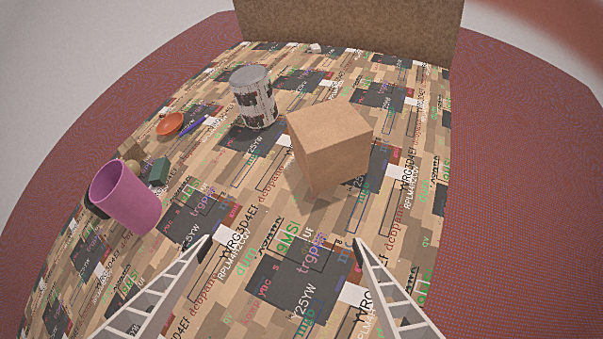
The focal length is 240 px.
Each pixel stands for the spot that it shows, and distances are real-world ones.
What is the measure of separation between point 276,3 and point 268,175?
62.1cm

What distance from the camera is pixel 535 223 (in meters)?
0.996

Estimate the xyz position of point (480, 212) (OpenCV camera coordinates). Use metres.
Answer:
(1.112, 0.266, 1.146)

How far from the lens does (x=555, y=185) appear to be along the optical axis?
110.2cm

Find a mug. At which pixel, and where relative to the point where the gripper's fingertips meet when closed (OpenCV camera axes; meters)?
(125,198), offset (-0.255, 0.007, 0.172)

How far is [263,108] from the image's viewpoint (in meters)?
0.420

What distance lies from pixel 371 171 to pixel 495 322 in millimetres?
1277

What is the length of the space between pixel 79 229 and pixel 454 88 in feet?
8.840

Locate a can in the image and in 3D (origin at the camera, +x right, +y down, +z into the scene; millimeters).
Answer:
(254, 96), at (-82, -128, 393)

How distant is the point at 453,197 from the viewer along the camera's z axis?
1.243 m

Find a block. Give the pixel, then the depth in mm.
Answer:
(159, 172), 396 mm

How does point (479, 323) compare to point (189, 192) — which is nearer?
point (189, 192)

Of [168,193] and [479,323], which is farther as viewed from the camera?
[479,323]

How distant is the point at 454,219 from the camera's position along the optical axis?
1.157 m

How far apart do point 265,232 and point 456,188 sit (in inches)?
55.40

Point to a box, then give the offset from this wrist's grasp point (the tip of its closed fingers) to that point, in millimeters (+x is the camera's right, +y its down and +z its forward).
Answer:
(330, 143), offset (45, -68, 171)

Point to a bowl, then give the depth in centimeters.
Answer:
(170, 123), 51.5 centimeters

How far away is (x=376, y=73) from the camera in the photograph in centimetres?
53.5

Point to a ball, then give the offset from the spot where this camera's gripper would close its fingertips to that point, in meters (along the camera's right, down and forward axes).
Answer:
(134, 167), offset (-0.337, -0.041, 0.291)

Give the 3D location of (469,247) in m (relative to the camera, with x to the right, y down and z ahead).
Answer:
(0.949, 0.439, 1.042)

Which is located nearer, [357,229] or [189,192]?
[357,229]

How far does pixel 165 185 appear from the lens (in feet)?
1.323

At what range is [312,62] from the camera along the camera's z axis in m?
0.601
